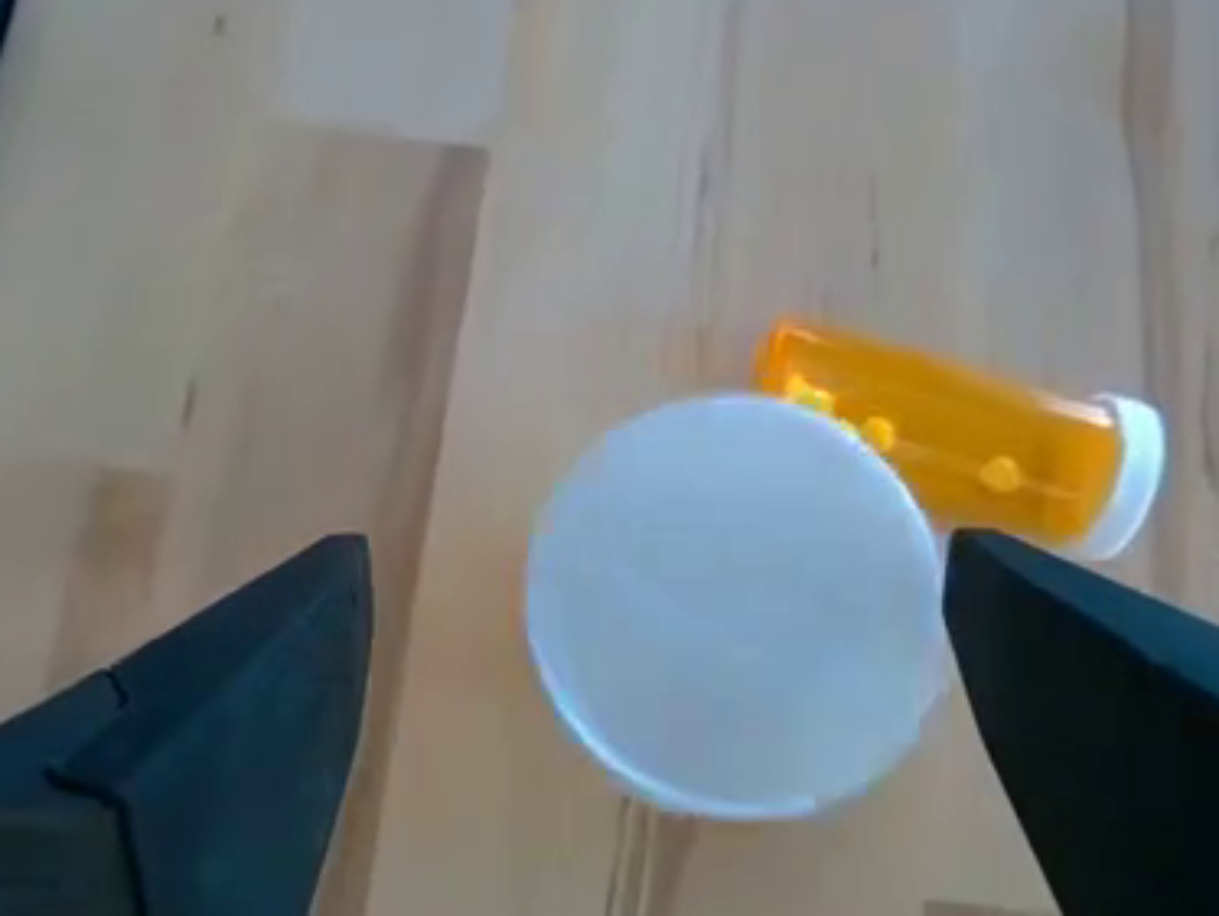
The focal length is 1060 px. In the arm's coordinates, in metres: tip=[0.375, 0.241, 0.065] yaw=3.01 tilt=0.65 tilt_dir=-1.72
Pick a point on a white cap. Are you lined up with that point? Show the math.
White cap: at (731, 565)
Where the gripper would land if lowered vertically: (674, 581)
Gap right in the image ~ 0.007 m
Gap up in the image ~ 0.002 m
Image right, in the arm's axes = (cos(yaw), sin(yaw)) = (cos(3.01), sin(3.01)) = (-0.991, 0.131)
Image up, in the arm's axes = (-sin(yaw), cos(yaw)) = (-0.131, -0.991)
Move = gap right * image right + gap up * image up = 0.007 * (-0.991, 0.131) + 0.002 * (-0.131, -0.991) = (-0.007, -0.001) m
New position = tip + move = (0.375, 0.241) + (-0.007, -0.001) = (0.368, 0.240) m
Distance to move = sqrt((-0.007)**2 + (-0.001)**2) = 0.007 m
Lined up (within 0.02 m)? 0.007 < 0.02, so yes
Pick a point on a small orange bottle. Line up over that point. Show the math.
Small orange bottle: at (1021, 461)
Where the gripper would land if lowered vertically: (674, 581)
Gap right in the image ~ 0.063 m
Gap up in the image ~ 0.026 m
Image right, in the arm's axes = (cos(yaw), sin(yaw)) = (cos(3.01), sin(3.01)) = (-0.991, 0.131)
Image up, in the arm's axes = (-sin(yaw), cos(yaw)) = (-0.131, -0.991)
Move = gap right * image right + gap up * image up = 0.063 * (-0.991, 0.131) + 0.026 * (-0.131, -0.991) = (-0.066, -0.018) m
New position = tip + move = (0.375, 0.241) + (-0.066, -0.018) = (0.309, 0.223) m
Distance to move = sqrt((-0.066)**2 + (-0.018)**2) = 0.068 m
Already lined up (within 0.02 m)? 0.068 >= 0.02, so no
